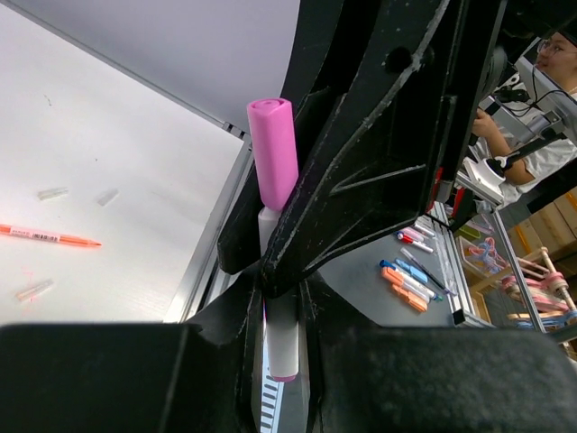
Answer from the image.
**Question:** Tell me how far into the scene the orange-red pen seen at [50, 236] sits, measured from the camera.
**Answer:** 0.413 m.

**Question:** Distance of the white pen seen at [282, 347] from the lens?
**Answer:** 0.131 m.

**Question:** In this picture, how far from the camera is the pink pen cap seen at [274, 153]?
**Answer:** 0.098 m.

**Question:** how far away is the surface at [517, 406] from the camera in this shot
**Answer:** 0.030 m.

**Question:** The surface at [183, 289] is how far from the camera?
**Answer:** 0.470 m.

